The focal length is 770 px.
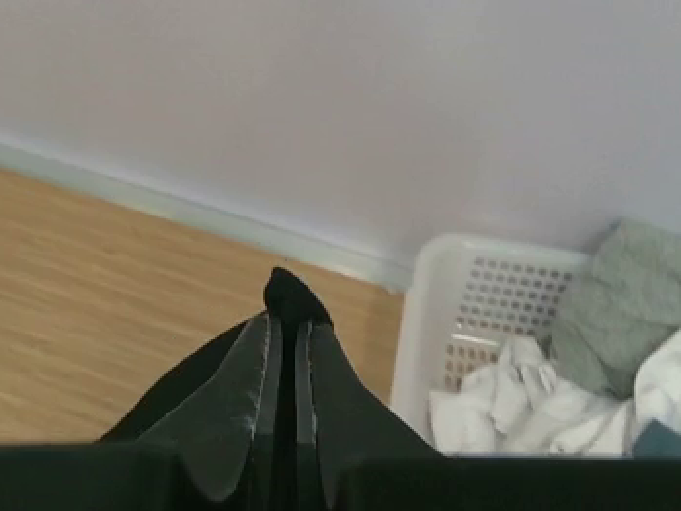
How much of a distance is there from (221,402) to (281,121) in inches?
22.04

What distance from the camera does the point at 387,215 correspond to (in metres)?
0.701

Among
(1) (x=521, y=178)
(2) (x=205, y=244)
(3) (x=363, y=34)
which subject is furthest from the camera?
(2) (x=205, y=244)

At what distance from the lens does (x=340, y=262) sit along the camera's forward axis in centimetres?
74.1

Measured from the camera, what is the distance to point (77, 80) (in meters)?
0.675

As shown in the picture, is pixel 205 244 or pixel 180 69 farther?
pixel 205 244

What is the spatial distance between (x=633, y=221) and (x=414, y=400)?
0.227 meters

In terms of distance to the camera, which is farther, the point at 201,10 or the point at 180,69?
the point at 180,69

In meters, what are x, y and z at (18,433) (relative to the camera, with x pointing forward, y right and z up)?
(0.609, -0.262, -0.145)

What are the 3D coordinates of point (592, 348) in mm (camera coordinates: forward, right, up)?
(607, 196, -72)

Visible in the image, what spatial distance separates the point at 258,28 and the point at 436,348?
11.80 inches

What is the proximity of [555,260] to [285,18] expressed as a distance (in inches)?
11.37

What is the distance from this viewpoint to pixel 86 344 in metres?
0.660

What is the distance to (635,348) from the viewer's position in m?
0.595

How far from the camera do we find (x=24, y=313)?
67.0cm

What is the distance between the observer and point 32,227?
28.43 inches

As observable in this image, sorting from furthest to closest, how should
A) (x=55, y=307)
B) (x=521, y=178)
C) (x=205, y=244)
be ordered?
1. (x=205, y=244)
2. (x=55, y=307)
3. (x=521, y=178)

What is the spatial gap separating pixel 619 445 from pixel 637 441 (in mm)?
17

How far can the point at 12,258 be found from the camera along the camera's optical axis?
701mm

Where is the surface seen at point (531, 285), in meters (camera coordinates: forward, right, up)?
(0.653, 0.160, -0.025)

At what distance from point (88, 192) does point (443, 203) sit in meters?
0.354

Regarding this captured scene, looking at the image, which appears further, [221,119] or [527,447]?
[221,119]

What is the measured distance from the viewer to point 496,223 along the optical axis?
66.5 cm
